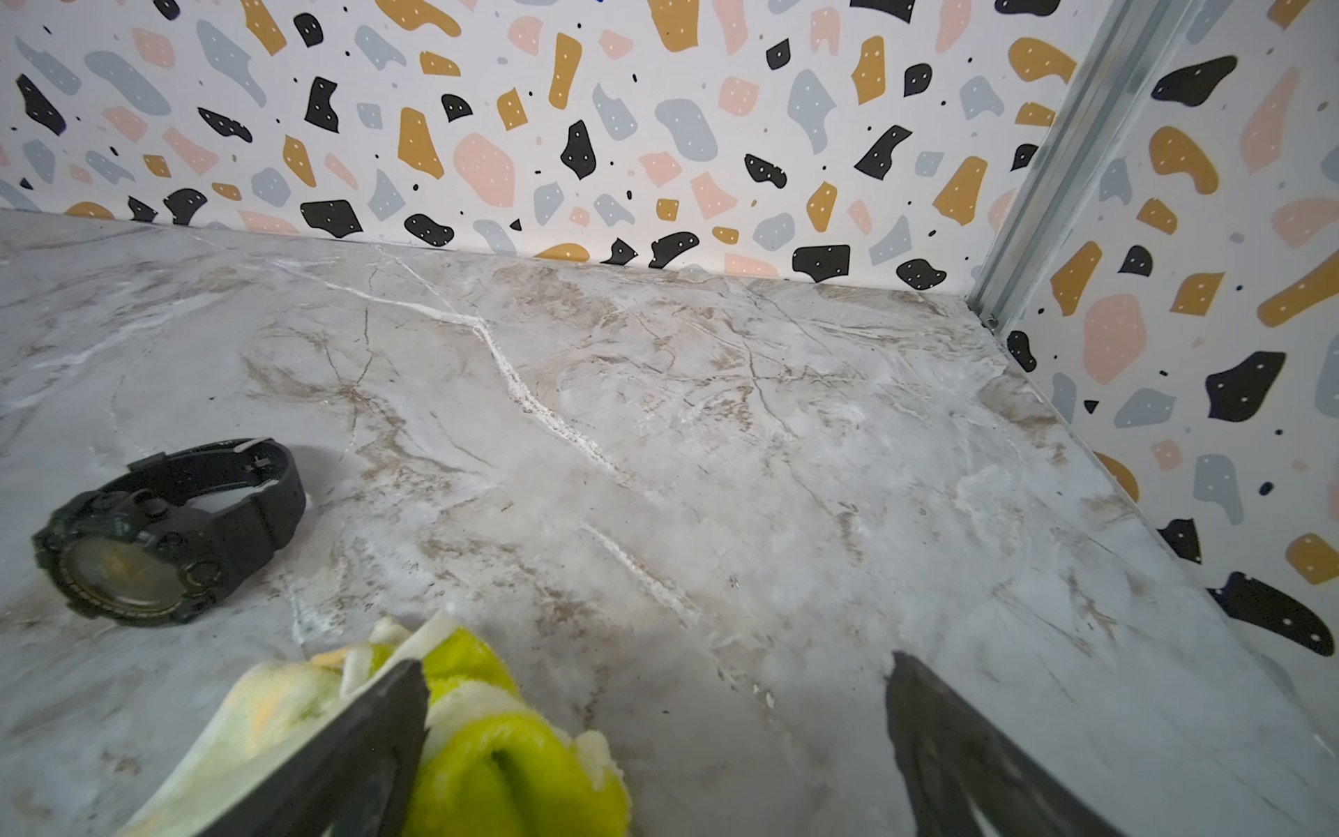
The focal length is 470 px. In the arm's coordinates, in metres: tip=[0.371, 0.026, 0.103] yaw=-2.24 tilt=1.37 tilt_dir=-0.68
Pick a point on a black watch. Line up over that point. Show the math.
Black watch: pixel (141, 559)
Spot straight below the gripper: (644, 820)
Offset right in the image ≈ -0.182 m
Offset up in the image ≈ 0.056 m
Image right, in the arm's axes = (cos(yaw), sin(yaw)) = (cos(-2.24), sin(-2.24)) = (-0.620, -0.784)
Image up, in the arm's axes = (-sin(yaw), cos(yaw)) = (0.784, -0.620)
Move = offset right × image right + offset up × image up = -0.182 × (-0.620, -0.784) + 0.056 × (0.784, -0.620) = (0.157, 0.108) m
Goal = tip + move = (0.371, 0.026) + (0.157, 0.108) = (0.528, 0.134) m
Length of the move = √(0.157² + 0.108²) = 0.191 m
Lined up to begin with (within 0.02 m)? 0.191 ≥ 0.02, so no
